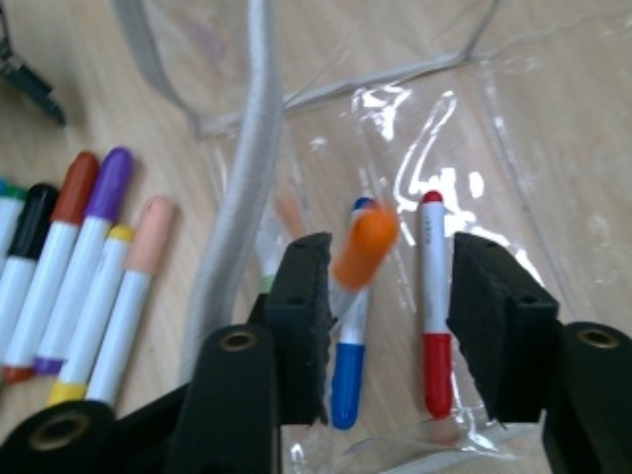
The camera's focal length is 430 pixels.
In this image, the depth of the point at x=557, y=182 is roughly 28.2 cm.
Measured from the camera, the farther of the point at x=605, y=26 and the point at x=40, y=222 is the point at x=605, y=26.
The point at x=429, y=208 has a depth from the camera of 26.1 cm.
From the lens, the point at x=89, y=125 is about 28.9 cm away.
